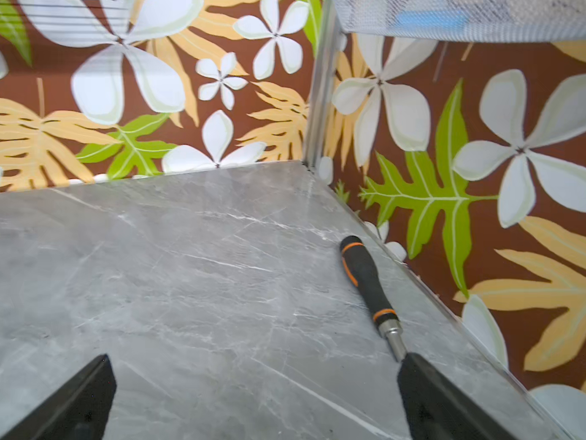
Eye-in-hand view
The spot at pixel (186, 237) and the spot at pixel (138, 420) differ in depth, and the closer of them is the spot at pixel (138, 420).
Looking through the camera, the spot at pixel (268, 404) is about 0.26 m away.
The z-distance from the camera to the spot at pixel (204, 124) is 0.55 m.
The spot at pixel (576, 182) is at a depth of 0.29 m.
